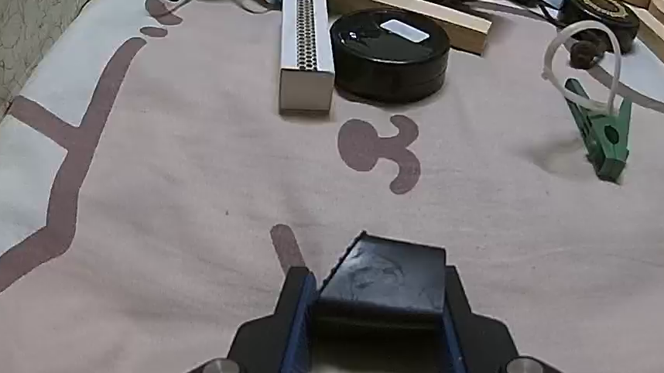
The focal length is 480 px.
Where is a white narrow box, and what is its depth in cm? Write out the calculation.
Location: (306, 49)
Endpoints: (279, 51), (332, 51)
Apparent span = 332 - 279 = 53 px
Real span ~ 1.9 cm
Depth = focal length * real span / apparent span = 480 * 1.9 / 53 = 17.2 cm
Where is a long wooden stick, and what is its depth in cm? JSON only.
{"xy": [456, 22], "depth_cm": 21.2}
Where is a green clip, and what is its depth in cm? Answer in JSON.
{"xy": [605, 135], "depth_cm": 16.4}
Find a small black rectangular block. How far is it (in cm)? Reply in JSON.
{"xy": [384, 278], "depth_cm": 10.2}
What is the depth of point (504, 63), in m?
0.212
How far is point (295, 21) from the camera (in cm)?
18.0
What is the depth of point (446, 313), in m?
0.096
